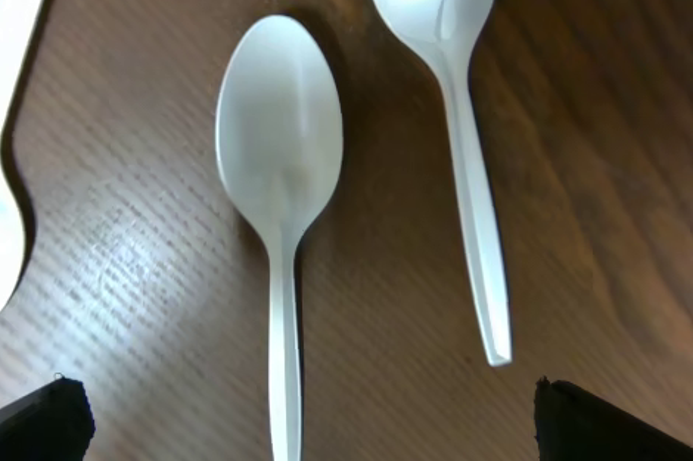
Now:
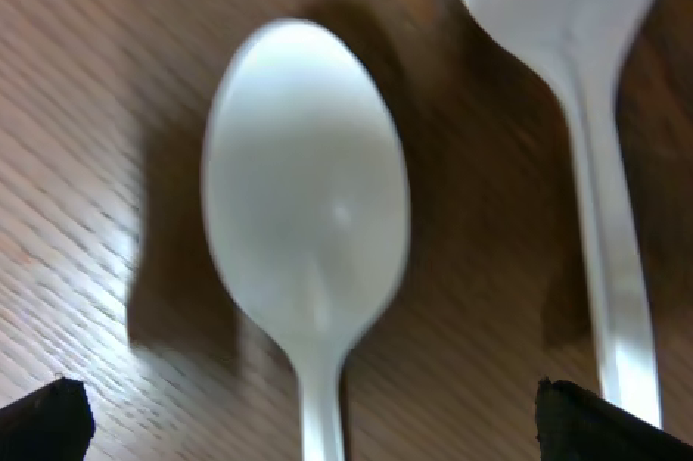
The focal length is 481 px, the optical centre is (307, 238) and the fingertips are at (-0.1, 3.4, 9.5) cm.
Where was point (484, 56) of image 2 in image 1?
[392, 49]
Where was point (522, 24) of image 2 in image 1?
[414, 30]
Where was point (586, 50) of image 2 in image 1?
[450, 47]
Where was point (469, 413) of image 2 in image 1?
[381, 292]
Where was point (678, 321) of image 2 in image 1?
[519, 231]
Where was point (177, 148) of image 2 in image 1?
[195, 96]
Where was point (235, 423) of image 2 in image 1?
[221, 300]
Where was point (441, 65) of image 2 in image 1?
[367, 53]
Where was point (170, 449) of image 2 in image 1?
[171, 321]
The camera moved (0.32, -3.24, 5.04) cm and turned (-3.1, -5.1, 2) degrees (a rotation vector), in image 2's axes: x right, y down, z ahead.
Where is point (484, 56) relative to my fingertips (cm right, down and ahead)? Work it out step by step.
In image 1: (392, 49)
Lens distortion: small
Without the rotation = (392, 49) rotated by (3.1, 5.1, -2) degrees = (432, 10)
Parallax in x = 432 - 484 = -52 px
Pixels from centre = 432 - 307 = 125 px
Depth = (focal length × move right - pixels from centre × move ahead) / parallax = (481 × 0.32 - 125 × 5.04) / (-52) = (153.92 - 630) / (-52) = -476.08 / (-52) = 9.2 cm
Right of the camera = (x - centre x) × depth / focal length = (484 - 307) × 9.2 / 481 = 3.4 cm
Down from the camera = (y - centre y) × depth / focal length = (56 - 238) × 9.2 / 481 = -3.5 cm
From the fingertips = (right, down, depth) - fingertips = (3.4, -3.5, 9.2) - (-0.1, 3.4, 9.5) = (3.5, -6.9, -0.3) cm
Between the fingers? no
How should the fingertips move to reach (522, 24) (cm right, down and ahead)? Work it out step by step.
In image 1: (414, 30)
Lens distortion: small
Without the rotation = (414, 30) rotated by (3.1, 5.1, -2) degrees = (455, -12)
Parallax in x = 455 - 522 = -67 px
Pixels from centre = 455 - 307 = 148 px
Depth = (focal length × move right - pixels from centre × move ahead) / parallax = (481 × 0.32 - 148 × 5.04) / (-67) = (153.92 - 745.92) / (-67) = -592 / (-67) = 8.8 cm
Right of the camera = (x - centre x) × depth / focal length = (522 - 307) × 8.8 / 481 = 3.9 cm
Down from the camera = (y - centre y) × depth / focal length = (24 - 238) × 8.8 / 481 = -3.9 cm
From the fingertips = (right, down, depth) - fingertips = (3.9, -3.9, 8.8) - (-0.1, 3.4, 9.5) = (4.0, -7.3, -0.7) cm
Between the fingers? no
